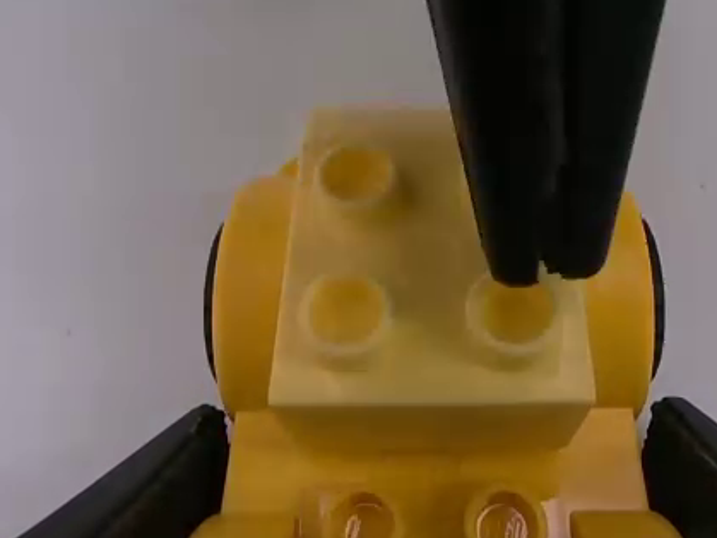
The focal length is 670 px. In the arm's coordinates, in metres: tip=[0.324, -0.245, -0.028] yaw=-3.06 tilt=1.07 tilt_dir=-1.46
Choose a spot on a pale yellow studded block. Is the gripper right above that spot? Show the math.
Pale yellow studded block: pixel (406, 381)
Spot straight below the gripper: (440, 441)
Error right in the picture ≈ -0.001 m
Error up in the picture ≈ -0.003 m
Picture right, in the arm's axes = (cos(yaw), sin(yaw)) = (cos(-3.06), sin(-3.06)) = (-0.997, -0.082)
Picture up, in the arm's axes = (-sin(yaw), cos(yaw)) = (0.082, -0.997)
Move = error right * picture right + error up * picture up = -0.001 * (-0.997, -0.082) + (-0.003) * (0.082, -0.997) = (0.001, 0.003) m
Target = tip + move = (0.324, -0.245) + (0.001, 0.003) = (0.325, -0.242) m
Distance to move = sqrt(0.001^2 + 0.003^2) = 0.003 m
Lined up (within 0.02 m)? 0.003 < 0.02, so yes
